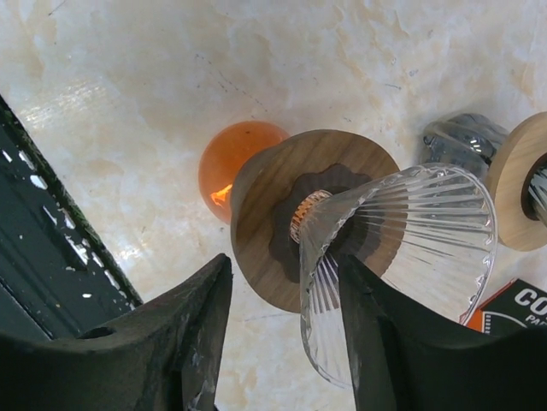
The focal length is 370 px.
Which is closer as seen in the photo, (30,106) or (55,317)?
(30,106)

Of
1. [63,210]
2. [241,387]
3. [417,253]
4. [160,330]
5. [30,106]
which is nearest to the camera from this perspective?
[160,330]

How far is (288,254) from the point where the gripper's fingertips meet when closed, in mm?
38

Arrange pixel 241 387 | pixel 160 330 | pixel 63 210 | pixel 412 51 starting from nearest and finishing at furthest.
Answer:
pixel 160 330, pixel 63 210, pixel 412 51, pixel 241 387

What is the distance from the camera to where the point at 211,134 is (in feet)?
0.978

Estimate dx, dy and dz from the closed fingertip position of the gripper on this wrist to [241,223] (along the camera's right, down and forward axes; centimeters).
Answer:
(-2.0, -1.3, 2.6)

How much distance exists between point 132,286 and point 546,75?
0.489 metres

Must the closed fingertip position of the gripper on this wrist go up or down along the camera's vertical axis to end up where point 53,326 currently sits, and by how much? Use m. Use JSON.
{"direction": "down", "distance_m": 0.073}

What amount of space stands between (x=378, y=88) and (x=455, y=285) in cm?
22.6

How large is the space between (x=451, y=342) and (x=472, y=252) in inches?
4.22

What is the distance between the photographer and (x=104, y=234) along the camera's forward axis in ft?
0.963

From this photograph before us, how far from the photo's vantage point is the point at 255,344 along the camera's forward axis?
0.372 metres

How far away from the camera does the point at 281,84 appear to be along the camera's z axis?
305mm

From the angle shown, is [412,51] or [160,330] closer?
[160,330]

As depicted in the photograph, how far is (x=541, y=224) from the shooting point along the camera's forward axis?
30.2 centimetres

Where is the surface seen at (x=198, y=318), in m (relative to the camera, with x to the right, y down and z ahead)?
(-0.019, 0.028, 0.093)

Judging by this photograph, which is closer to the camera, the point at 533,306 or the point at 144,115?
the point at 144,115

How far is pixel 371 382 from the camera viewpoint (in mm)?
87

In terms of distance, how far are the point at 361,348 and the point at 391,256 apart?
108 mm

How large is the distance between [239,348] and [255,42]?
0.279 meters

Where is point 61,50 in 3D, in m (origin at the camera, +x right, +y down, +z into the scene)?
(-0.139, -0.102, 0.251)

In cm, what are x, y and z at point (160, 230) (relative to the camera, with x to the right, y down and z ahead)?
(-9.2, 2.1, 30.7)

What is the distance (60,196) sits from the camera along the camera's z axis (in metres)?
0.275

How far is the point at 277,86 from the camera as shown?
304mm

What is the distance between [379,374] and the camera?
0.079 metres

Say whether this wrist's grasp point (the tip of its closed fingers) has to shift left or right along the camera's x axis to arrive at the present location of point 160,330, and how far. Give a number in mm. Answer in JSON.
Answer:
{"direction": "left", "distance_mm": 28}

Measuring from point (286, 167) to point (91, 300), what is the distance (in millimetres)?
221
